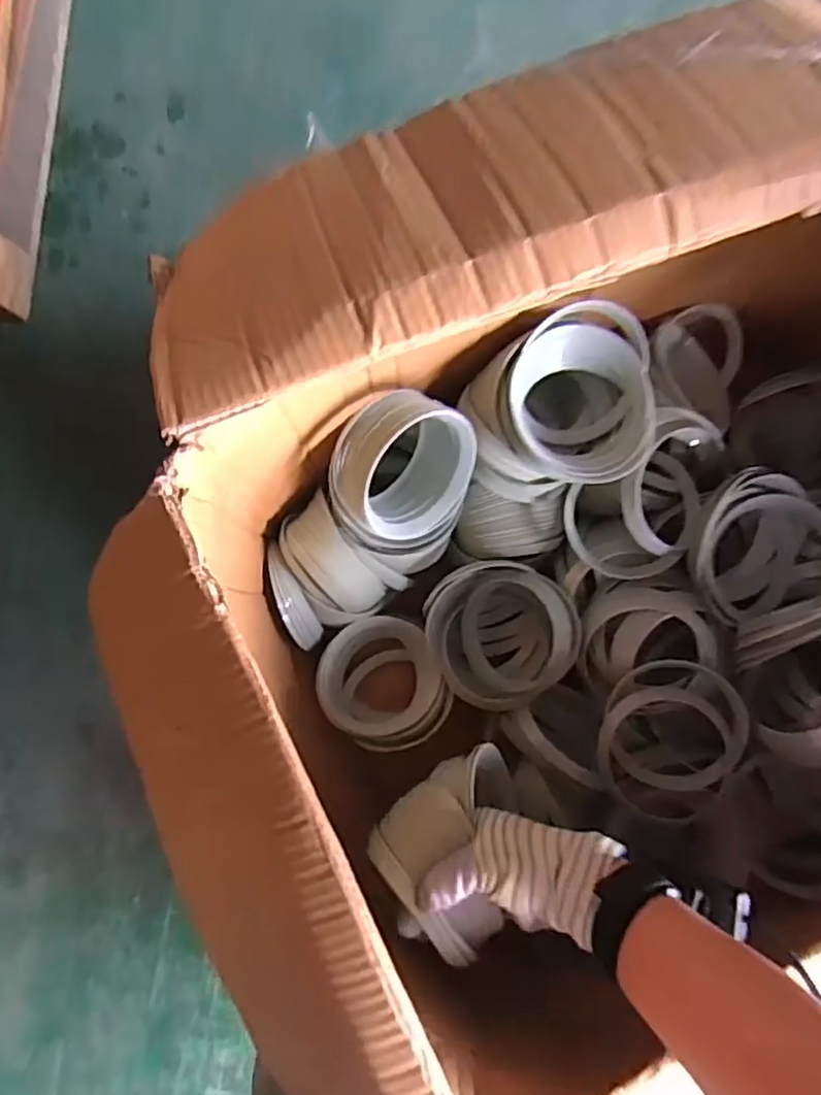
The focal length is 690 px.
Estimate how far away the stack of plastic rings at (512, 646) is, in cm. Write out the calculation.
Endpoints: (425, 634), (581, 634)
Physical size ~ 14.6 cm
Apparent size = 581 - 425 = 156 px
Distance = focal length * physical size / apparent size = 690 * 14.6 / 156 = 64.6 cm
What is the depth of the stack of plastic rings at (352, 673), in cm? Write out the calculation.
Endpoints: (316, 695), (453, 695)
Physical size ~ 13.6 cm
Apparent size = 453 - 316 = 137 px
Distance = focal length * physical size / apparent size = 690 * 13.6 / 137 = 68.5 cm
